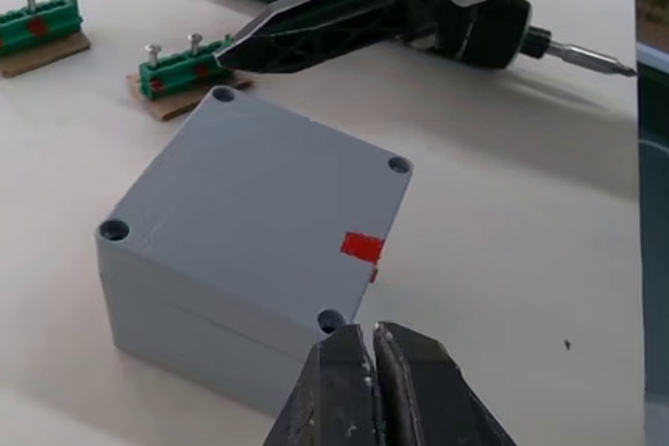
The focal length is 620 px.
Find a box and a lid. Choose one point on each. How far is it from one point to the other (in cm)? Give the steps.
Box: at (220, 331), depth ≈ 17.2 cm
Lid: at (253, 194), depth ≈ 17.9 cm
Offset in the image plane ≈ 4.0 cm
Depth offset = 17.9 - 17.2 = 0.7 cm
Straight-line distance = sqrt(offset in the image plane^2 + depth offset^2) = sqrt(4.0^2 + 0.7^2) = 4.1 cm
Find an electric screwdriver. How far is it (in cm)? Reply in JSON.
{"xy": [559, 53], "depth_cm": 32.8}
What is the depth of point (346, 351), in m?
0.08
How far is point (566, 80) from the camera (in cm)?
34.8
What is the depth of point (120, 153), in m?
0.25
